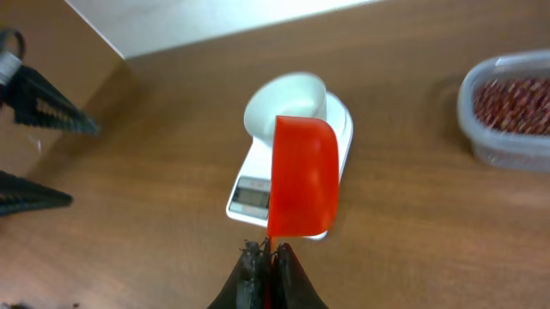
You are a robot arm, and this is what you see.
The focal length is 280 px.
> From where this photo was taken, how far away is the tub at x=511, y=108?
~0.280 m.
> How far back from the lens is the scale at x=249, y=196?
~0.392 m.
> The spot at x=239, y=220 or the spot at x=330, y=268, farther from camera?
The spot at x=239, y=220.
> what's the real distance the scale at x=249, y=196 to the spot at x=37, y=171
~0.705 m.
> How far away from the viewer does the spot at x=300, y=97 sit?
~0.424 m.
